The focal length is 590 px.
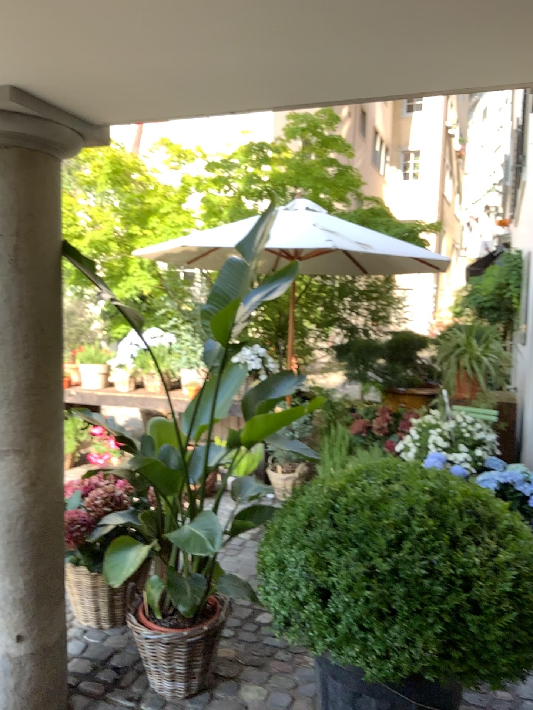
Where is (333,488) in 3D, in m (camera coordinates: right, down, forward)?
(0.21, 0.44, 1.93)

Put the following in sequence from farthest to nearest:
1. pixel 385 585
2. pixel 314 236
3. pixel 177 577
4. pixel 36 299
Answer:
pixel 314 236 > pixel 177 577 > pixel 36 299 > pixel 385 585

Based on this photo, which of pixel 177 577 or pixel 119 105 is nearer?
pixel 119 105

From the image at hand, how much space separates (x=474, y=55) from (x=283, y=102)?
0.54m

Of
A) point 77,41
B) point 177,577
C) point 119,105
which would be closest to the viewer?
point 77,41

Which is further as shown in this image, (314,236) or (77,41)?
(314,236)

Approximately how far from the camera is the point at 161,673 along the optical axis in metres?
2.31

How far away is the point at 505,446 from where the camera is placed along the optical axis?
451cm

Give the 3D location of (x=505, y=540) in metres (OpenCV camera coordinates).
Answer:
(0.72, 0.57, 1.80)

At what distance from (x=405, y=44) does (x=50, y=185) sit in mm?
1268

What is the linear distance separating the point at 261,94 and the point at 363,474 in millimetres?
1257

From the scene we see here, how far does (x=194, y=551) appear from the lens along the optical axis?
2.19 metres

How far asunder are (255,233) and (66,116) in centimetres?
77

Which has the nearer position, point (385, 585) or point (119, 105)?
point (385, 585)

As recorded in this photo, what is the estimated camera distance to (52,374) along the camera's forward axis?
2.08m

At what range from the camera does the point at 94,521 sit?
8.43 feet

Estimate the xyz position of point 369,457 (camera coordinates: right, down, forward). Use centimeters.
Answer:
(38, 39, 219)

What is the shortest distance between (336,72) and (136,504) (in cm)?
176

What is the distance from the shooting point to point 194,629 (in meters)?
2.24

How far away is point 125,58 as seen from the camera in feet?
5.09

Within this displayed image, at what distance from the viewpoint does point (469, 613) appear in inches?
64.4

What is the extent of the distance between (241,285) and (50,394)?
0.85 metres

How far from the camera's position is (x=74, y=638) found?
2686mm
